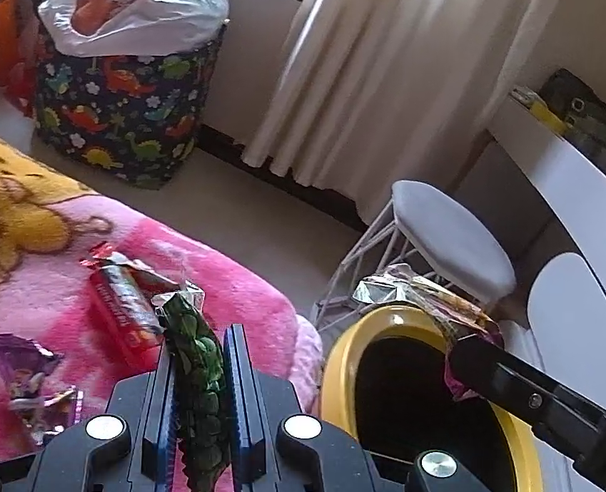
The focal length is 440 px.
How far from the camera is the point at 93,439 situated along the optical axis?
0.068 metres

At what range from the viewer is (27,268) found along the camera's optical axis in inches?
10.80

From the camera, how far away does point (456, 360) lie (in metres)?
0.163

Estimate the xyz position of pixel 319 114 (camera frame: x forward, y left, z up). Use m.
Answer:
(1.322, -0.061, 0.404)

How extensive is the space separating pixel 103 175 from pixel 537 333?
118.0 cm

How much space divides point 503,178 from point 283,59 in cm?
84.7

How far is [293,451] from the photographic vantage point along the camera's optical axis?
7.6 cm

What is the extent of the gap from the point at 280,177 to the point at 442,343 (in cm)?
120.1

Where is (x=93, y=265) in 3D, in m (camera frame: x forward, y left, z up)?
(0.296, 0.152, -0.015)

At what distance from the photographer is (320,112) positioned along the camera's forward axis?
1.318 m

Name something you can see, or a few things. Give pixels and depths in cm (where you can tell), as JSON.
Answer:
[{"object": "white wire stool", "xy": [447, 237]}, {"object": "purple wrapper", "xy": [33, 386], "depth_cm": 18.7}, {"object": "dinosaur-print laundry basket", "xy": [126, 108], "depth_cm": 102.5}, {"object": "green snack wrapper", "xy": [198, 393], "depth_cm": 9.6}, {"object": "red wrapper", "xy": [123, 311], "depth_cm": 25.8}, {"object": "white desk", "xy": [590, 194]}]

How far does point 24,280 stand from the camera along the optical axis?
0.265m

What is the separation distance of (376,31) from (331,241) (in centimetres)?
70.3

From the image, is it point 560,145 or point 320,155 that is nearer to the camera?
point 560,145

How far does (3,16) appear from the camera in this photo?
1.067 metres

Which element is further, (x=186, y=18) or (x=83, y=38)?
(x=186, y=18)

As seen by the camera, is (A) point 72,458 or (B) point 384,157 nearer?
(A) point 72,458

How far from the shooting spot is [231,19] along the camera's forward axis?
4.167ft
